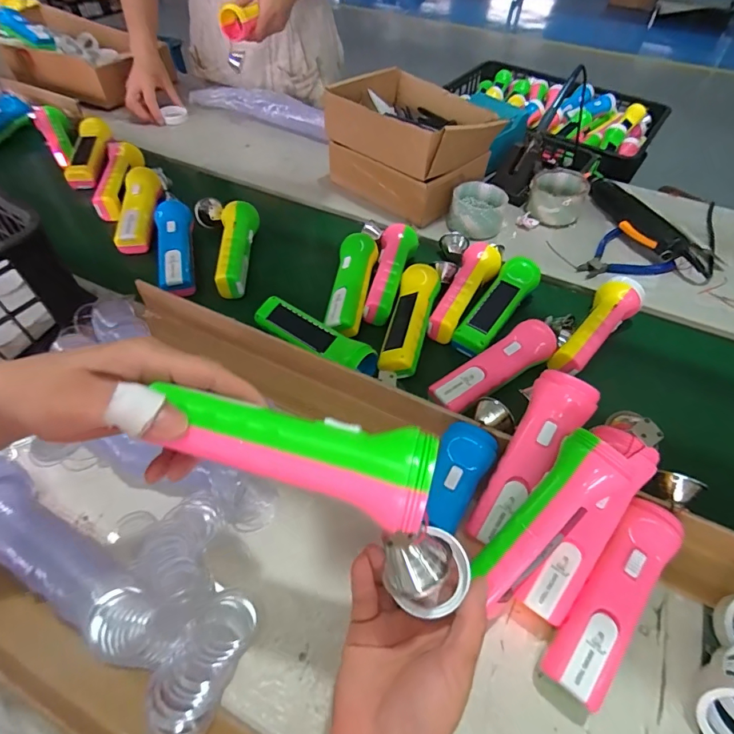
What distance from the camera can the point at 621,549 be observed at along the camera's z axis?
1.122 feet

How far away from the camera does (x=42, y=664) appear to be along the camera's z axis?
12.90 inches

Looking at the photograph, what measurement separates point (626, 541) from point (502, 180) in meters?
0.61

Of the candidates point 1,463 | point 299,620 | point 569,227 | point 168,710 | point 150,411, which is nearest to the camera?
point 150,411

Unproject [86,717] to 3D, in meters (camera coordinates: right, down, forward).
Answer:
(-0.201, 0.252, 0.311)

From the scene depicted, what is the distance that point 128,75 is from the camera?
0.89m

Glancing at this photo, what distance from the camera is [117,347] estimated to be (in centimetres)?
23.0

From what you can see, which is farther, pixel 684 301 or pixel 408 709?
pixel 684 301

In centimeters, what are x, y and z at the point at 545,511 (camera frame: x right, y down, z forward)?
(12.9, 10.4, 31.4)

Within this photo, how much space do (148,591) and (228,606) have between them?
0.215 ft

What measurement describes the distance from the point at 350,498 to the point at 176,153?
83.5 cm

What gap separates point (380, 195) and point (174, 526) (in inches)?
22.10

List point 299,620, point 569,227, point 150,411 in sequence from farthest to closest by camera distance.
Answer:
point 569,227
point 299,620
point 150,411

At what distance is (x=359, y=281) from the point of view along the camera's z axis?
0.55 meters

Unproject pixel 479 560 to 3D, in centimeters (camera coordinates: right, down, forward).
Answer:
(8.4, 14.5, 32.4)

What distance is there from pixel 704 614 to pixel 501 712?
0.19 m

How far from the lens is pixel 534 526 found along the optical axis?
315mm

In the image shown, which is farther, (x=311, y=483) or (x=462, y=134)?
(x=462, y=134)

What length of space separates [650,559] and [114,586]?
1.387ft

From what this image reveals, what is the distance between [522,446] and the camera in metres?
0.37

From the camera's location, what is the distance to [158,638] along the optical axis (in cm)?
33.6

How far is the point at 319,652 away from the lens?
0.34 m

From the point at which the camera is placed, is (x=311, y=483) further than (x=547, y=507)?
No
